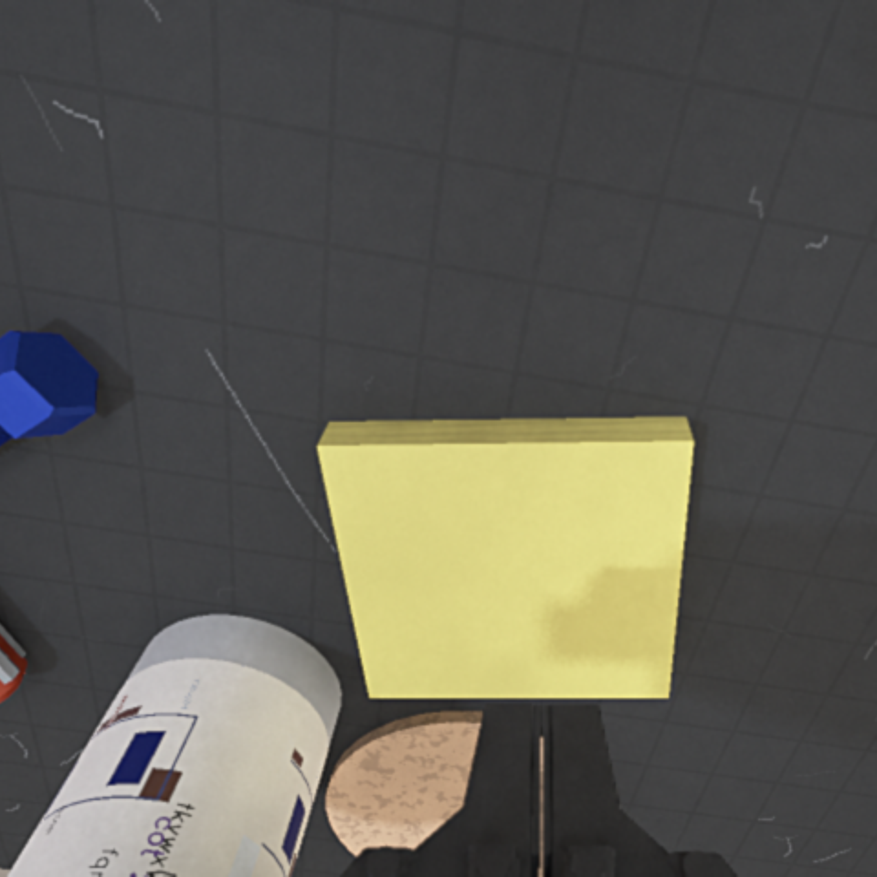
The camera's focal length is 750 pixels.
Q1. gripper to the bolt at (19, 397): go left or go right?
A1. left

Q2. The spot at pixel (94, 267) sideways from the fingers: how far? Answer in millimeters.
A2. left: 90

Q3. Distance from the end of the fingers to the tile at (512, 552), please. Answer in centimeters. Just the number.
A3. 4.7

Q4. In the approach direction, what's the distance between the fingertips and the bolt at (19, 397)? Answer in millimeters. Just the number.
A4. 37

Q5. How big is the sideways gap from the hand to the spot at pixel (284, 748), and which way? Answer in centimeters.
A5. left: 6.1

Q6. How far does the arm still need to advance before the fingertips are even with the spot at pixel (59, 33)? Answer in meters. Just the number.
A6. 0.053

